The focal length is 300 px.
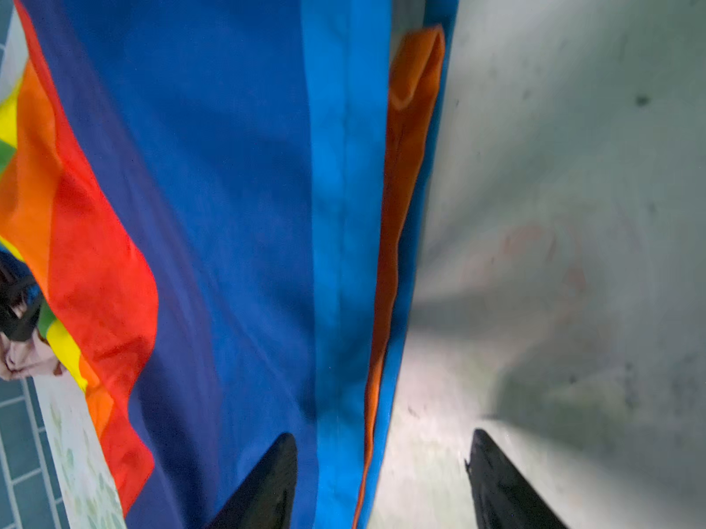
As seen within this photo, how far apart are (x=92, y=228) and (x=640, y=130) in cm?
30.0

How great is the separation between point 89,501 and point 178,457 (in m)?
0.399

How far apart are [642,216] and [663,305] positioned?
2.2cm

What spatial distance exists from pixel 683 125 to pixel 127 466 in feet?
1.165

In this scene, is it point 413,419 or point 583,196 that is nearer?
point 583,196

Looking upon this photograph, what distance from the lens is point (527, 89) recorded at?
85 mm

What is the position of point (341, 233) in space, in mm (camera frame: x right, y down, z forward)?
(-3, -9, 102)

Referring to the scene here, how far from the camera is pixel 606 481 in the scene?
0.261 feet

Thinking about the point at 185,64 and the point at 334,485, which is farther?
the point at 334,485

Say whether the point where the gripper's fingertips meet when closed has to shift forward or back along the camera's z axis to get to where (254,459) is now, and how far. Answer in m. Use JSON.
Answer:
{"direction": "forward", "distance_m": 0.066}

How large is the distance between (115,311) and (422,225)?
0.775ft

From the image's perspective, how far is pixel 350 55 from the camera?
0.084m

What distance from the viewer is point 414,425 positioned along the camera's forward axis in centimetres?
11.7

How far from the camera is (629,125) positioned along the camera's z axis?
7.2cm

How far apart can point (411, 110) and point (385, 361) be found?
0.086 meters

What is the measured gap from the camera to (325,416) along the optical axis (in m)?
0.125

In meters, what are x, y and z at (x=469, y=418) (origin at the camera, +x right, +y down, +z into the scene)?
(0.042, 0.052, 0.104)

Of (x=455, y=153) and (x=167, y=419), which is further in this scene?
(x=167, y=419)

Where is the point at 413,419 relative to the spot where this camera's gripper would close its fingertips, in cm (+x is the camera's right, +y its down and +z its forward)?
(1.8, 0.6, 2.5)

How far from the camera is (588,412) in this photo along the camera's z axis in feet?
0.268

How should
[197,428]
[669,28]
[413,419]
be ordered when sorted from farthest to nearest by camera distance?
[197,428], [413,419], [669,28]

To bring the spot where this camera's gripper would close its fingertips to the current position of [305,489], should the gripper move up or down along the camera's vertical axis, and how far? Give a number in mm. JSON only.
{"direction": "down", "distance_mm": 47}

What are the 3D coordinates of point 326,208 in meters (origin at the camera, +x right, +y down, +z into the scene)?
(-0.008, -0.017, 0.101)

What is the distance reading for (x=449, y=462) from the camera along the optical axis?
0.360 feet

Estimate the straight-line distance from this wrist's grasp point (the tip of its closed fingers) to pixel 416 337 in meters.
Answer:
0.038

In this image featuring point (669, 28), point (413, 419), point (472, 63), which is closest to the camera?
point (669, 28)

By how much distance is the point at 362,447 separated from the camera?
0.122 metres
